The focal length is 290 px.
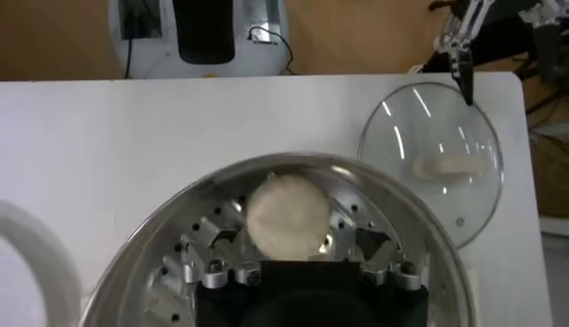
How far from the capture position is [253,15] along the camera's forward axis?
0.992 meters

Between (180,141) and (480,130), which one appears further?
(480,130)

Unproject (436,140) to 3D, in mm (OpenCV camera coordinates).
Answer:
(254, -41, 496)

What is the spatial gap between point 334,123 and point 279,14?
0.727 m

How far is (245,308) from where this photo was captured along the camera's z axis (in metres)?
0.130

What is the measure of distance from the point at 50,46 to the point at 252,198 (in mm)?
1173

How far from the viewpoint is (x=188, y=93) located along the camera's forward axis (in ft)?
1.336

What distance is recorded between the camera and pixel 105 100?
38.0cm

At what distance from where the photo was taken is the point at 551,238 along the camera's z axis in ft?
3.908

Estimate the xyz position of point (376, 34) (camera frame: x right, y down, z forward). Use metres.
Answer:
(0.406, -0.598, 1.327)

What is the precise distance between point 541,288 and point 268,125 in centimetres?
58.1

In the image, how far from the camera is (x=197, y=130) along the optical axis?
406mm

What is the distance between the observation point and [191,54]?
0.886 meters

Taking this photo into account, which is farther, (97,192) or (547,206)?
(547,206)

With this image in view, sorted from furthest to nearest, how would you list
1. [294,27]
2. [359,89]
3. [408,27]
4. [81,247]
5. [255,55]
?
[408,27] → [294,27] → [255,55] → [359,89] → [81,247]

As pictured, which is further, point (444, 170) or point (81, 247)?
point (444, 170)

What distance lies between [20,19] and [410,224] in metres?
1.369

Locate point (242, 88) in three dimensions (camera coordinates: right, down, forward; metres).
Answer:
(-0.067, -0.112, 0.427)

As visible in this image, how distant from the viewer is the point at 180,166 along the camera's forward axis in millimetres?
397

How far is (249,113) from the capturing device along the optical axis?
426 mm

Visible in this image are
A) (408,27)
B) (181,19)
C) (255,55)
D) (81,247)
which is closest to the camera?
(81,247)

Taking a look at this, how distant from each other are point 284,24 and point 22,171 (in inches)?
34.92

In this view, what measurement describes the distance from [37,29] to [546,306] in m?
1.592
